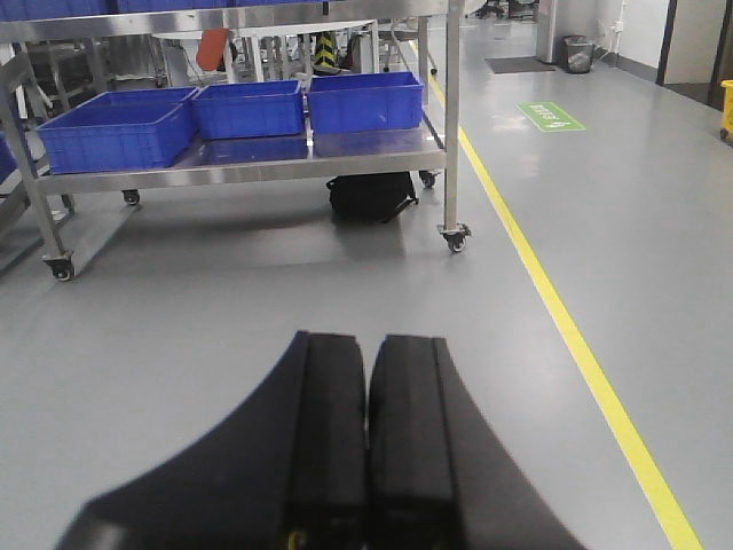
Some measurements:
<question>How much distance separates the camera from pixel (x=507, y=248) in cm?</question>
<answer>209 cm</answer>
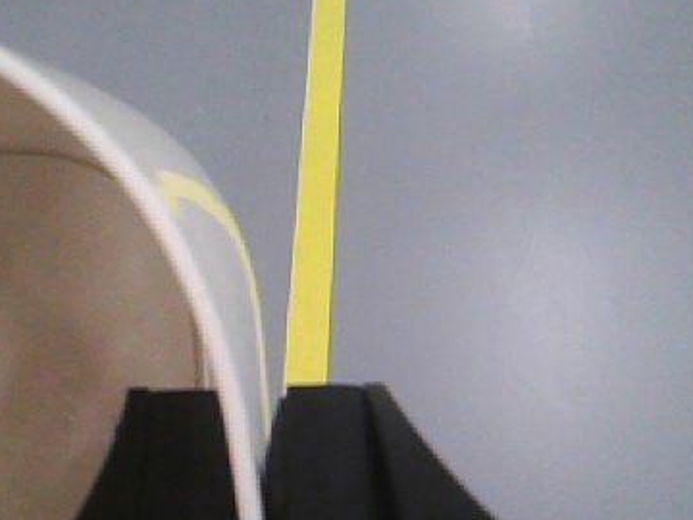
<question>How much distance separates the camera from pixel (x=574, y=366) in cm?</question>
<answer>125 cm</answer>
